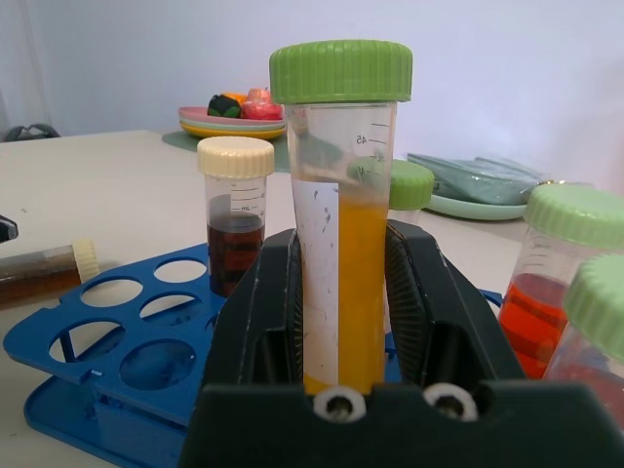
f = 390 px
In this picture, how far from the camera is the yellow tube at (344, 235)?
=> Approx. 87 millimeters.
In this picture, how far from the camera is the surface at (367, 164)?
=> Approx. 85 millimeters.
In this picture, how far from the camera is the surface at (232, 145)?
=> Approx. 168 millimeters.
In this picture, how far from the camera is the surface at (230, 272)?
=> Approx. 185 millimeters.
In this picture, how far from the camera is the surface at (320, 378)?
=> Approx. 103 millimeters.
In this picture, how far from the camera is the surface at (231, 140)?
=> Approx. 178 millimeters.
